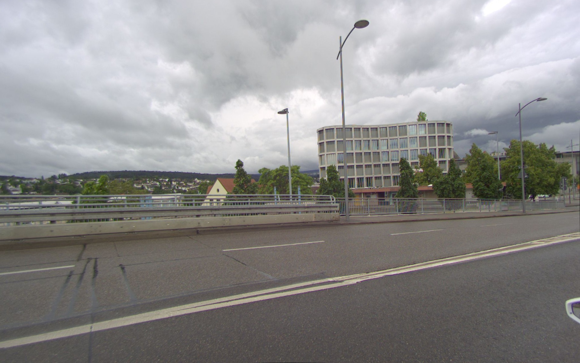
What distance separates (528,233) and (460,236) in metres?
2.66

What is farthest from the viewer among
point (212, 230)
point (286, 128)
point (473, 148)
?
point (473, 148)

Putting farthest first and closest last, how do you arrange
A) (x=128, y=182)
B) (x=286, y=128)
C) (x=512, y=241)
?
(x=128, y=182)
(x=286, y=128)
(x=512, y=241)

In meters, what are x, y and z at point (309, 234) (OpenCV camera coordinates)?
(0.56, 1.55, 9.50)

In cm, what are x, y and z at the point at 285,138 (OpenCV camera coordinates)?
(-35, -243, 1646)

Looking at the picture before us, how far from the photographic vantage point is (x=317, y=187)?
17.7 meters

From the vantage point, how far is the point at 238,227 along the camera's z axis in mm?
10883

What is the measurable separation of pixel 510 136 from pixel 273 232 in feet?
198

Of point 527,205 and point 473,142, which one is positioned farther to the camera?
point 473,142

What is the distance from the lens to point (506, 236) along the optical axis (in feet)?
30.2

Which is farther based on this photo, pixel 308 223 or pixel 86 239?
pixel 308 223

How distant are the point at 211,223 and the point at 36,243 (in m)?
4.72

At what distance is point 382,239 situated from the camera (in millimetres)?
8685

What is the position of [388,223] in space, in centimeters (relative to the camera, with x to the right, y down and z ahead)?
(430, 169, 1328)

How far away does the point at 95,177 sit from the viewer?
1148 cm

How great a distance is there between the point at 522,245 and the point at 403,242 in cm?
278

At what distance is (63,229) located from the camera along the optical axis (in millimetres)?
8337

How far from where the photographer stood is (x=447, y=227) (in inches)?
456

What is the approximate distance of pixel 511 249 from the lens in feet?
22.7

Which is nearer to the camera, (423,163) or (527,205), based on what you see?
(527,205)

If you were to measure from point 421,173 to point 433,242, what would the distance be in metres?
58.0

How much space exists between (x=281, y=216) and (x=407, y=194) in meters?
12.0

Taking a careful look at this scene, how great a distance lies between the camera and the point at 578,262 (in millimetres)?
5919
